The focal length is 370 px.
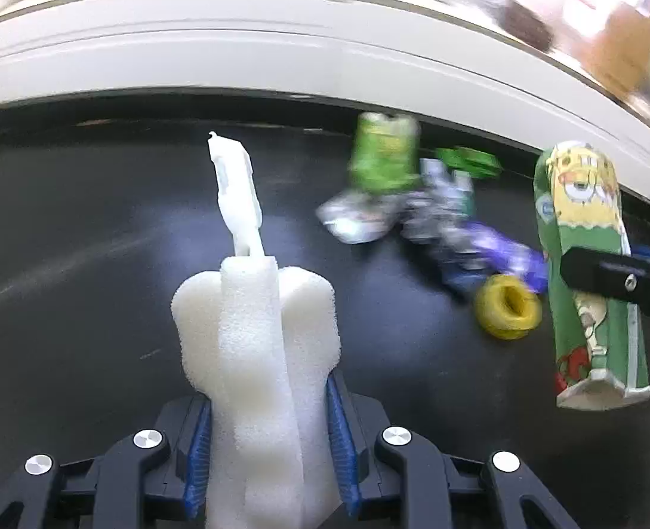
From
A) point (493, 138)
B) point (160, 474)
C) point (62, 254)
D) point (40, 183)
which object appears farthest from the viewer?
point (493, 138)

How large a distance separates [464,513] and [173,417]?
7.4 cm

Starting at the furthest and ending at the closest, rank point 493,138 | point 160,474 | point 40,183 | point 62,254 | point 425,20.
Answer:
point 493,138 → point 425,20 → point 40,183 → point 62,254 → point 160,474

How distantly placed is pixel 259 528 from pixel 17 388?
8.90 inches

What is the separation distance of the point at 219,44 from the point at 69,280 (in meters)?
0.285

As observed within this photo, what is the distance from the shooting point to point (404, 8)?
1.023 ft

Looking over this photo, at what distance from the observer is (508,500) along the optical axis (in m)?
0.055

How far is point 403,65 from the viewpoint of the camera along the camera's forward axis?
1.200 feet

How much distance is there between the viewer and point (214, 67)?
35.5cm

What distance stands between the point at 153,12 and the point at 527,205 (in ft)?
1.612

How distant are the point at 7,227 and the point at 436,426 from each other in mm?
416

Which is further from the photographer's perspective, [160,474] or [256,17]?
[256,17]

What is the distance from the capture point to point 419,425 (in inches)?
9.14

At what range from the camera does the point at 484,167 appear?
416mm

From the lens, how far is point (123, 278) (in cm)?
25.3

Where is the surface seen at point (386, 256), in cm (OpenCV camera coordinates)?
(5.4, -0.7, 31.7)

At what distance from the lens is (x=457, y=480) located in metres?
0.068

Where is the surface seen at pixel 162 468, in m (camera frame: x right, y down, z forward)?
(-0.034, 0.045, 0.065)

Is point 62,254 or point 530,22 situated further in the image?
point 530,22

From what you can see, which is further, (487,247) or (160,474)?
(487,247)

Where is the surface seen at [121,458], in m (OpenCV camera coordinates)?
(-0.041, 0.041, 0.060)

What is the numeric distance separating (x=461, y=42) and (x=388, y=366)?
34.9 cm

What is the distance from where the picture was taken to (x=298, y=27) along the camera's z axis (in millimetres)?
328
